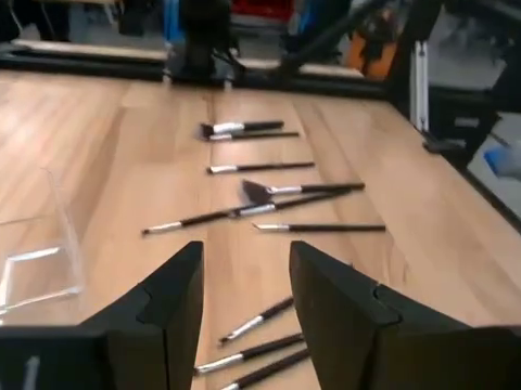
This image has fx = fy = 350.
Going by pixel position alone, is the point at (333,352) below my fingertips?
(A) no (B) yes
B
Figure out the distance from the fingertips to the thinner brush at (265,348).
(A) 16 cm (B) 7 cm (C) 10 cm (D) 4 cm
A
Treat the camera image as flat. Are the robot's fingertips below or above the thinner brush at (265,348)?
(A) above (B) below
A
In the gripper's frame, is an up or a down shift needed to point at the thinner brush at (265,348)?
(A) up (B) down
B
